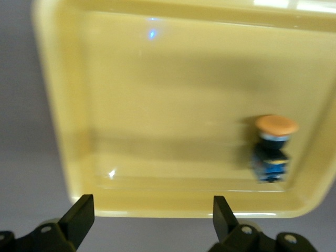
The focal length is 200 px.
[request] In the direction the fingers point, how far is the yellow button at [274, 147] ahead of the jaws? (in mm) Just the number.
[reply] 66
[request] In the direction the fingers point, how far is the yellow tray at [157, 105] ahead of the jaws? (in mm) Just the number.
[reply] 76
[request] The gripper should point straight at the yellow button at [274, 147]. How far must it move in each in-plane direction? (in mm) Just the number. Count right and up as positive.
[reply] 129, 29
